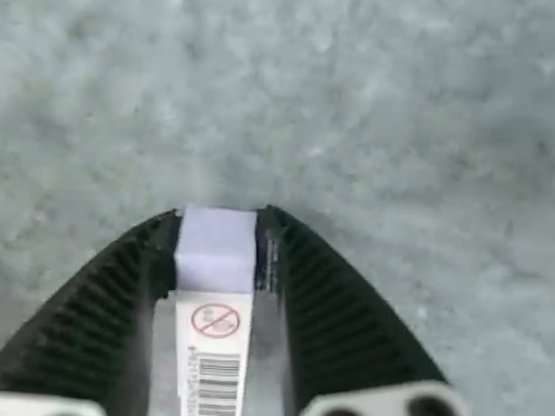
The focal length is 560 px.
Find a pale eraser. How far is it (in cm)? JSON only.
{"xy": [216, 258], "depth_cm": 11.6}
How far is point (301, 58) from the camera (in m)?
0.112
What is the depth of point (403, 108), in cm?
11.6
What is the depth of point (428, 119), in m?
0.117
